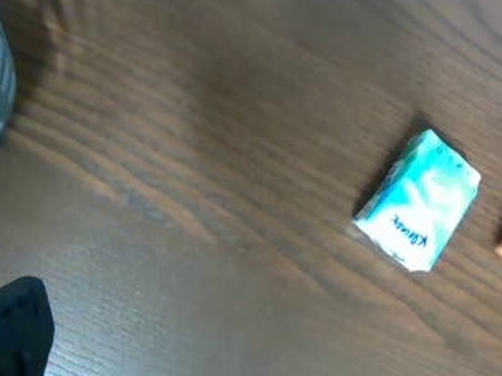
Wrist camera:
Operator: Is the 0.03 metres opening of the gripper wide enough for the packet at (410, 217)?
(a) No
(b) Yes
Robot: a
Operator: Left or right: in which direction does the packet need to move to be horizontally centred, with the camera kept still?
(a) right
(b) left
Robot: b
